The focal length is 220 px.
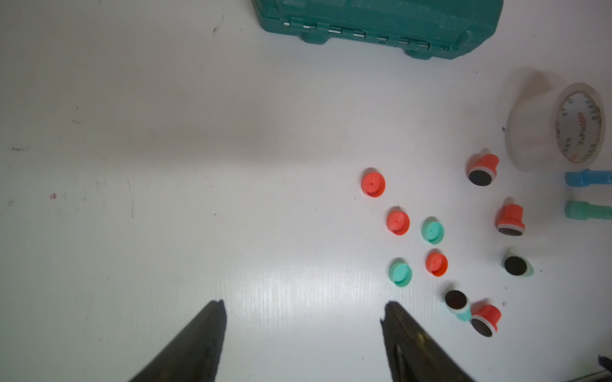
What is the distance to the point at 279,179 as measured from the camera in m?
0.224

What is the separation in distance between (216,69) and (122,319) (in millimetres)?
233

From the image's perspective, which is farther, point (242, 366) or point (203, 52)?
point (242, 366)

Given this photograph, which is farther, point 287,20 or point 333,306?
point 333,306

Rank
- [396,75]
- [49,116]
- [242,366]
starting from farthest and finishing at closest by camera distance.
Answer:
[396,75], [242,366], [49,116]

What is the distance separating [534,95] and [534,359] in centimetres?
36.3

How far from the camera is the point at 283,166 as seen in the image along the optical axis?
22.4 centimetres

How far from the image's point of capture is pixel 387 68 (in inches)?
9.70

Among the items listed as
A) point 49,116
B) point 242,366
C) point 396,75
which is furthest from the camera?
point 396,75

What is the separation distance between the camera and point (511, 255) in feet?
1.003

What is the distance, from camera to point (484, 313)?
0.284 metres

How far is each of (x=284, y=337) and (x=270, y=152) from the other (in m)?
0.184

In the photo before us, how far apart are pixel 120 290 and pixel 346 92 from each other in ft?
0.934

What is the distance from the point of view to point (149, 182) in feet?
0.643

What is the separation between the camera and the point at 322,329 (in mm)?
243

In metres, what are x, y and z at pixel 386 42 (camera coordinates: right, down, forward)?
(0.080, -0.139, 0.216)

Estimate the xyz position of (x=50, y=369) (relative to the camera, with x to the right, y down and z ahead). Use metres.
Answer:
(-0.221, 0.144, 0.185)

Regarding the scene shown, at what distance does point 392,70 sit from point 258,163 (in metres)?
0.182

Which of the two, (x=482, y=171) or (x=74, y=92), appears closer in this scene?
(x=74, y=92)

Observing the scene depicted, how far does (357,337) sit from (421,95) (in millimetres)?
279

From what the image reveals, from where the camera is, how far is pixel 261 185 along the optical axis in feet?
0.721

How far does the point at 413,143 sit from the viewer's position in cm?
25.9

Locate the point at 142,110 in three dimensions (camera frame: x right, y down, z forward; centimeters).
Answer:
(-14.6, -6.7, 19.2)
